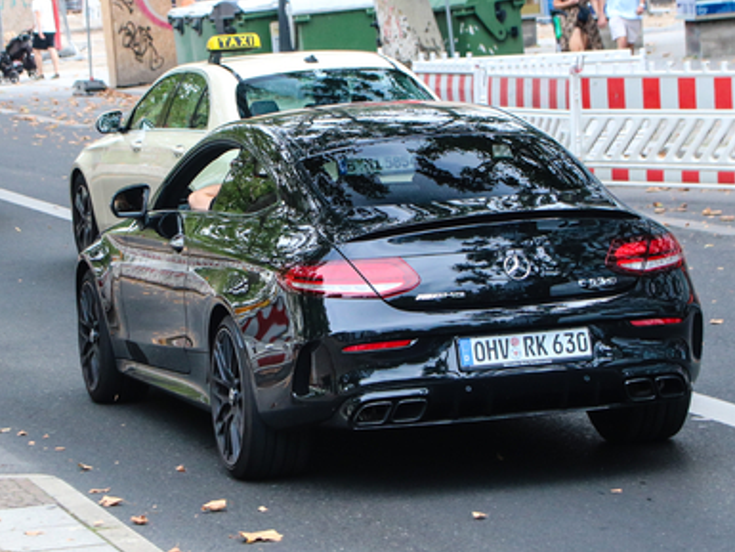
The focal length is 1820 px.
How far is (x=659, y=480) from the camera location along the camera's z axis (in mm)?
6739

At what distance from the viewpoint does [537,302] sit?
6441mm

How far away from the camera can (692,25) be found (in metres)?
28.7

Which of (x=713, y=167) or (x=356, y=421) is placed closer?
(x=356, y=421)

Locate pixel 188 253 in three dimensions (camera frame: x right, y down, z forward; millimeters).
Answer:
(-737, -94, 7443)

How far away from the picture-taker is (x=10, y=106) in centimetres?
3070

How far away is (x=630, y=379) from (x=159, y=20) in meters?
28.3

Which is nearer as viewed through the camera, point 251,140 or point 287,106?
point 251,140

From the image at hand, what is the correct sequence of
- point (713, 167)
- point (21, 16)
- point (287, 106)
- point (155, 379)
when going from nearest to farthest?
point (155, 379)
point (287, 106)
point (713, 167)
point (21, 16)

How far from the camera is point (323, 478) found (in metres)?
6.96

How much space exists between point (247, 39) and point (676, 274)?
1328 cm

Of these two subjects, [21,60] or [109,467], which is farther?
[21,60]

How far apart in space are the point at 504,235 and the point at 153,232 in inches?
80.7

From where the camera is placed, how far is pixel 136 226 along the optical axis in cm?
828

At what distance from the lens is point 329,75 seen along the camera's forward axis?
11098 millimetres

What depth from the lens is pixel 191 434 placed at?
7.98m

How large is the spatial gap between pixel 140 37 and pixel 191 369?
26900 mm

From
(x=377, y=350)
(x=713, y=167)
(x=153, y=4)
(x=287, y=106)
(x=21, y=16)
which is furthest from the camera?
(x=21, y=16)

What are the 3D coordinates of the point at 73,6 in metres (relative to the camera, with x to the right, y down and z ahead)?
(-12.71, -11.65, 77.95)

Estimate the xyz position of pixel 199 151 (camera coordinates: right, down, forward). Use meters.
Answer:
(-0.74, -0.54, 7.94)

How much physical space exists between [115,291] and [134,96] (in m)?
23.2

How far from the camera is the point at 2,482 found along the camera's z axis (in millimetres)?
6859

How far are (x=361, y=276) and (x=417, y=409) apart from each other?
0.51 metres
